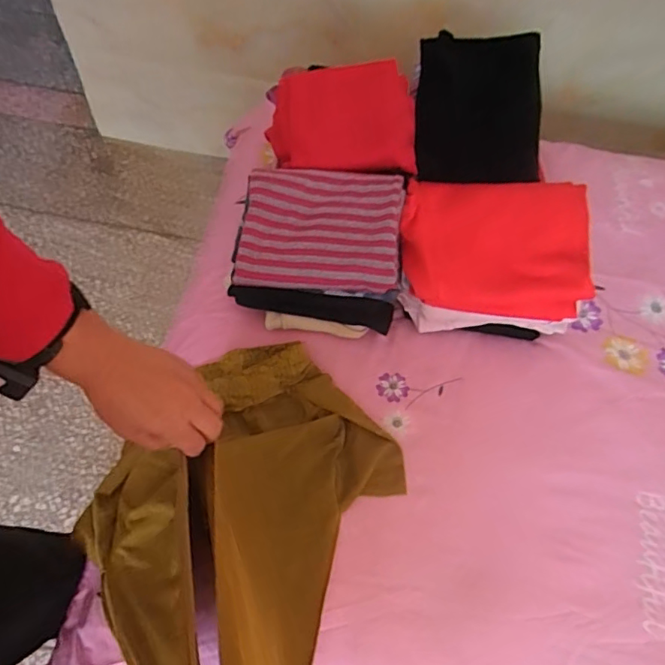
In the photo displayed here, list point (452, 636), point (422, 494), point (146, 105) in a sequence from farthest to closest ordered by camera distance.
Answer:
point (146, 105) > point (422, 494) > point (452, 636)

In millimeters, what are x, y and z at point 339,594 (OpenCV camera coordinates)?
(8, 308, 631)

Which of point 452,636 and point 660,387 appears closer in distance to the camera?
point 452,636

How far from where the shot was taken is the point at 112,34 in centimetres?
129.7

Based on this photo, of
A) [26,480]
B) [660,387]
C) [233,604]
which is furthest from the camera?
[26,480]

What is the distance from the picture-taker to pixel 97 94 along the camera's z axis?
4.864 feet

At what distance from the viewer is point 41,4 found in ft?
5.718

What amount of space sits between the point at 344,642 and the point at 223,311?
457 mm

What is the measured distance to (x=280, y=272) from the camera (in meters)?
0.687

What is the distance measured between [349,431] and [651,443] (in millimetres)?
411

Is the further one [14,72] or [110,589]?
[14,72]

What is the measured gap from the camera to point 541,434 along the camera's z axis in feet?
2.388

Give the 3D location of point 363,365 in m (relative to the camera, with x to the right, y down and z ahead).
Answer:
(0.044, 0.047, 0.757)

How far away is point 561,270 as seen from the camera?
68.1cm

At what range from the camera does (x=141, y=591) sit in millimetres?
606

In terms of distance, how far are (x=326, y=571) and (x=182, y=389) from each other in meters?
0.304

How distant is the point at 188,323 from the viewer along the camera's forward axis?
800 millimetres

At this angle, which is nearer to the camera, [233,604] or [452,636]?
[233,604]

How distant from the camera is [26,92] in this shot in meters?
1.577

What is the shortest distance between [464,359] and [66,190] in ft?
4.056

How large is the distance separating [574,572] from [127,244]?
4.122ft

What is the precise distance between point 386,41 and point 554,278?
76.4 centimetres

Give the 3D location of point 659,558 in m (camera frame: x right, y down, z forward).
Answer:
(0.401, 0.277, 0.658)
